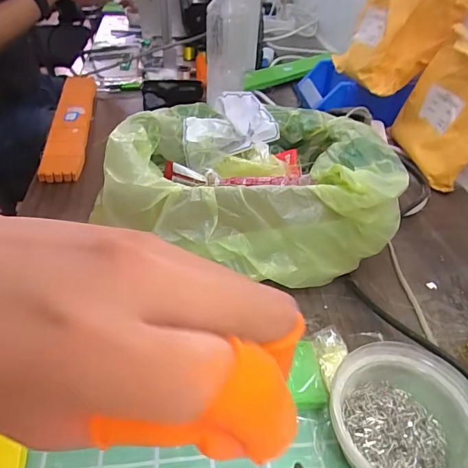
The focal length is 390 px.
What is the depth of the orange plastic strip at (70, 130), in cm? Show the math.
Endpoints: (87, 76), (56, 182)
Actual size ≈ 18.6 cm
Size in the image = √((87 − 56)² + (182 − 76)²) = 110 px
Distance from the camera = focal length × actual size ÷ size in the image = 390 × 18.6 ÷ 110 = 65.9 cm
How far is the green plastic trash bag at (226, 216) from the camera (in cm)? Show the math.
Endpoints: (104, 153), (399, 223)
Actual size ≈ 31.9 cm
Size in the image = √((399 − 104)² + (223 − 153)²) = 303 px
Distance from the camera = focal length × actual size ÷ size in the image = 390 × 31.9 ÷ 303 = 41.1 cm
